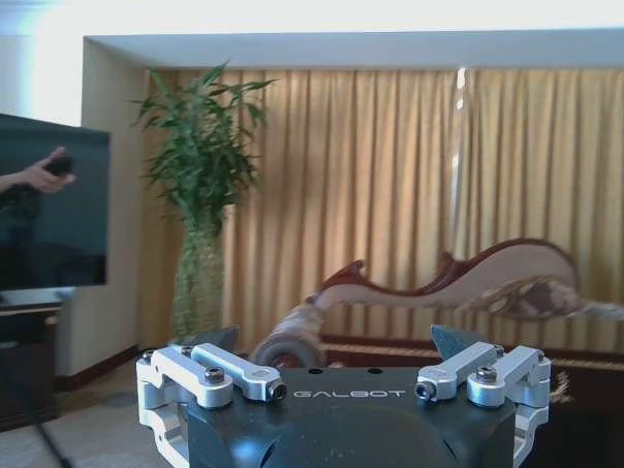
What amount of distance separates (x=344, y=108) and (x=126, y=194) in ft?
5.930

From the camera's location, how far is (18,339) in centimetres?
209.8

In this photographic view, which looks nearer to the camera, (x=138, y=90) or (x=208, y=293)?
(x=208, y=293)

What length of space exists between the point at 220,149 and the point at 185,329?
45.42 inches

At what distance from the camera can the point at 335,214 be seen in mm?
3192

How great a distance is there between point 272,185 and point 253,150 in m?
0.316

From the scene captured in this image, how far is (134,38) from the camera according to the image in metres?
2.614

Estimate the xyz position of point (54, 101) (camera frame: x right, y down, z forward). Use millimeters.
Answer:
(-1644, -844, 2598)

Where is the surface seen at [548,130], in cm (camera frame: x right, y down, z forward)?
(178.1, -78.1, 304.6)

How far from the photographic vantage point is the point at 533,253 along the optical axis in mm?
2493

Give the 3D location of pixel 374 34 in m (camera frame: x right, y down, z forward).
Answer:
(0.370, -1.182, 2.410)

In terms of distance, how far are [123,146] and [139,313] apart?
1341 millimetres

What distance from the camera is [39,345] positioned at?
215.1cm

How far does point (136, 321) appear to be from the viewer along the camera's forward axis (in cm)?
333.2

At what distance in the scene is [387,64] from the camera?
2.885m

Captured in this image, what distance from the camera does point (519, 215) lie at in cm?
307.2

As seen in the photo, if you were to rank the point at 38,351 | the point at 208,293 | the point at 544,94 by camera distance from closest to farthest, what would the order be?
the point at 38,351
the point at 208,293
the point at 544,94

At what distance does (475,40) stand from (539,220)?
4.700 feet

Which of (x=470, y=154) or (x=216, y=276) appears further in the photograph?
(x=470, y=154)

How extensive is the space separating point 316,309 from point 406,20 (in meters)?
1.771

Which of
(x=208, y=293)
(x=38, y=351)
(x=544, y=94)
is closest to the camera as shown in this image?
(x=38, y=351)

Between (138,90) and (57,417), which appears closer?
(57,417)

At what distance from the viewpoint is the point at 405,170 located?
10.259ft
